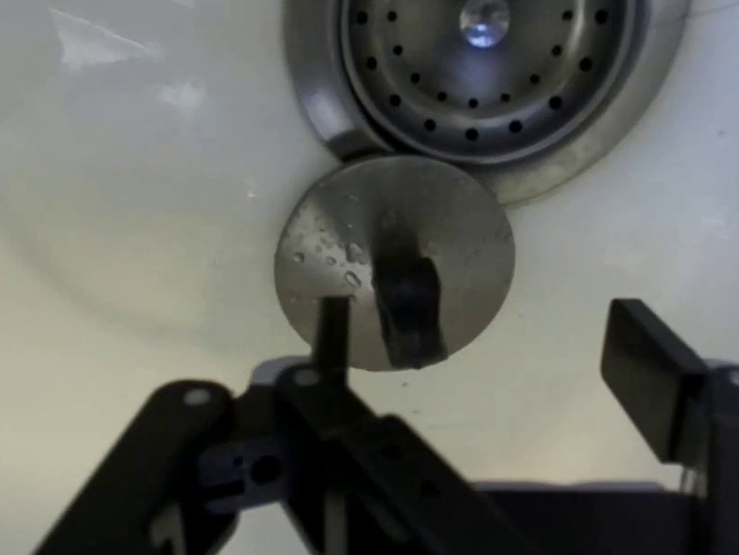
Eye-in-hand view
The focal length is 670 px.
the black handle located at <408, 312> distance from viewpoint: 18.2 cm
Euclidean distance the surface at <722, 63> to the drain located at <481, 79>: 6.9 cm
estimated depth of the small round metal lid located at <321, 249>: 20.1 cm
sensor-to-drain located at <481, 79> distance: 19.3 cm
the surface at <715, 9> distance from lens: 18.6 cm
